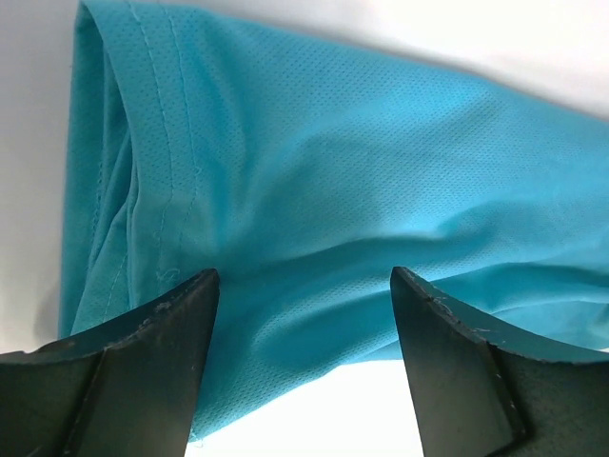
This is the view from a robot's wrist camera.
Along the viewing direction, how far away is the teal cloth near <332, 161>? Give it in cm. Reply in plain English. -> The range from the camera to the teal cloth near <332, 161> is 15.6 cm.
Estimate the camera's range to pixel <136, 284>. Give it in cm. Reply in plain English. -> In this image, the depth of pixel <136, 284> is roughly 13.3 cm.
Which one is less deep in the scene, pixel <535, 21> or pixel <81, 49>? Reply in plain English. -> Pixel <535, 21> and pixel <81, 49> differ in depth, and the closer of them is pixel <81, 49>.
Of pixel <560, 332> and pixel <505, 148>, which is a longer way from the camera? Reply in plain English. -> Comparing how far pixel <560, 332> and pixel <505, 148> are from the camera, the farther is pixel <560, 332>.
